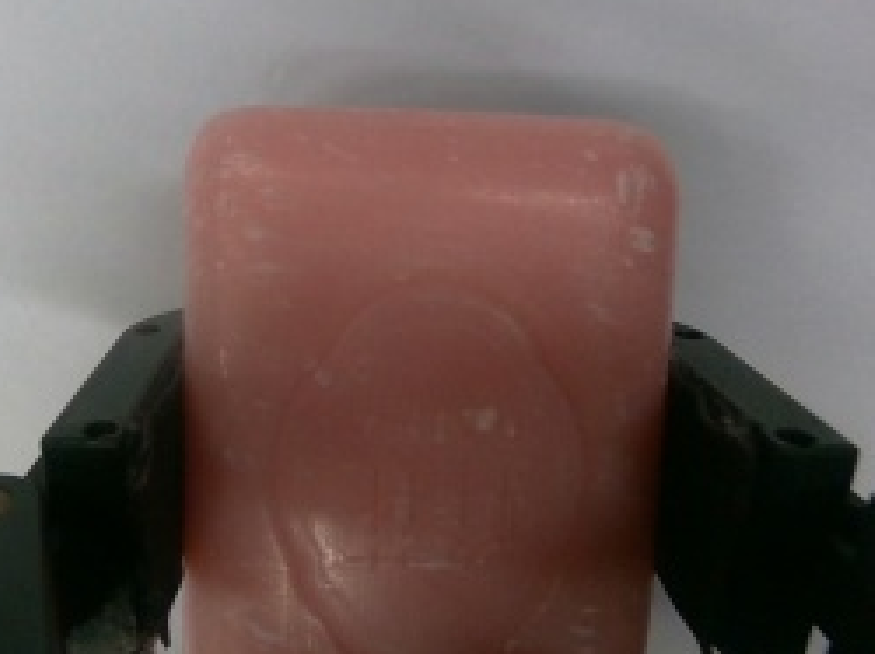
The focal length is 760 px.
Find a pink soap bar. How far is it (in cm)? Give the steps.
Pixel: (432, 250)
Edge pixels: (190, 430), (659, 430)
Size in the image = 659 - 190 = 469 px
True size ≈ 4.8 cm
Depth = focal length * true size / size in the image = 760 * 4.8 / 469 = 7.8 cm
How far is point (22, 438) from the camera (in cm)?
12.5
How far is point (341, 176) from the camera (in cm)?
7.4
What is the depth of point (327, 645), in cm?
7.6
